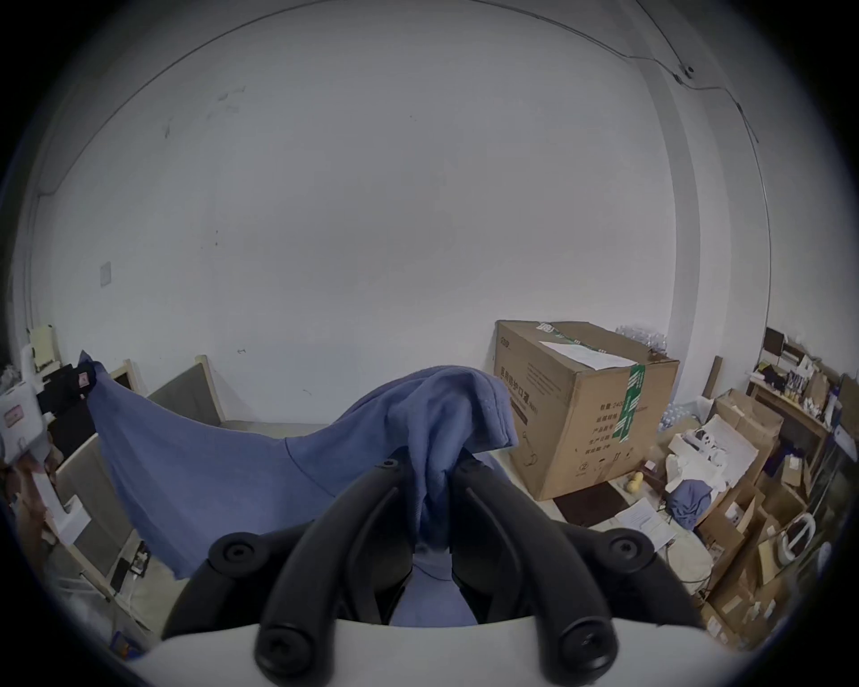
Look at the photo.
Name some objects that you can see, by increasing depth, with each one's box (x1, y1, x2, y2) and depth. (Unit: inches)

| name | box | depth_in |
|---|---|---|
| large cardboard box | [494, 321, 679, 500] | 23.9 |
| white paper sheet | [541, 342, 636, 370] | 25.4 |
| brown mat | [554, 482, 628, 527] | 25.6 |

